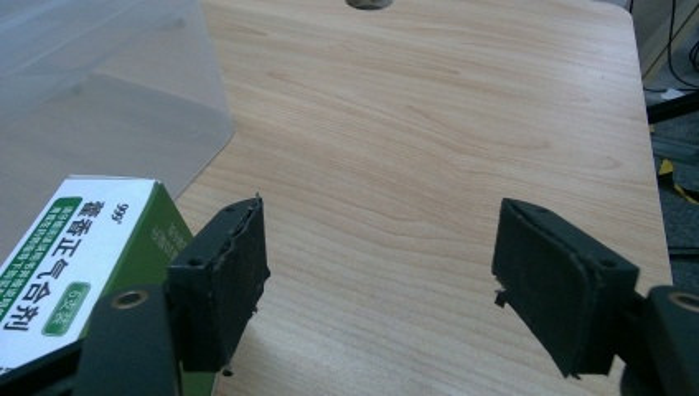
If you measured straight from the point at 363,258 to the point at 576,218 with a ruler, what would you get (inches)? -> roughly 4.8 inches
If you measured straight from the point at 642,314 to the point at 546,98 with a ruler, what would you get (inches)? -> roughly 9.6 inches
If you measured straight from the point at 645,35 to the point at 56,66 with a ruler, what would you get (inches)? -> roughly 64.2 inches
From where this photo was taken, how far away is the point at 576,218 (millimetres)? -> roughly 201 millimetres
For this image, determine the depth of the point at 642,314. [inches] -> roughly 2.5 inches
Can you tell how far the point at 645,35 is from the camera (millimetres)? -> roughly 1208 millimetres
